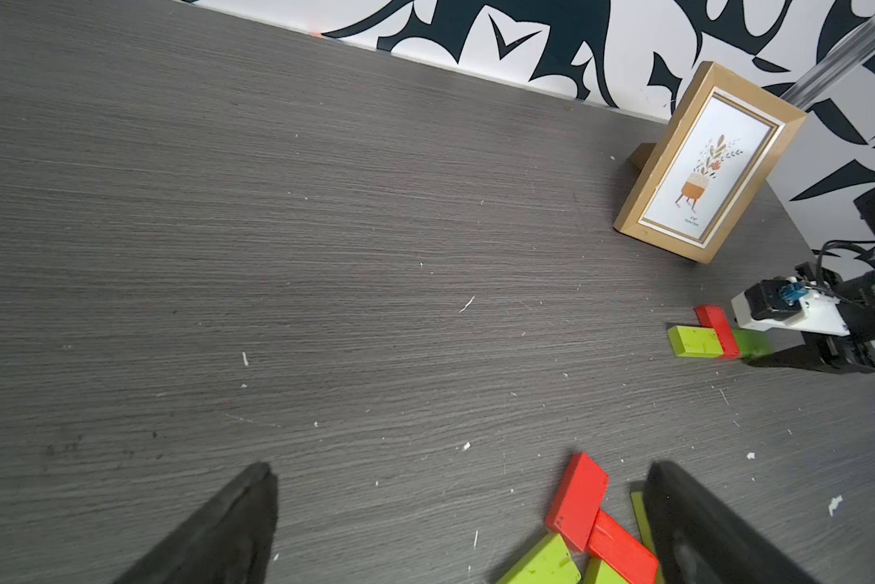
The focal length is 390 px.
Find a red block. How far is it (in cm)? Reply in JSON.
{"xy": [576, 503], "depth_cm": 29.8}
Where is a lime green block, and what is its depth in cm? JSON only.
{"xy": [542, 577], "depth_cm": 26.6}
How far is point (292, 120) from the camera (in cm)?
40.3
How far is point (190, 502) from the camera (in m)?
0.23
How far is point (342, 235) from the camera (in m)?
0.36
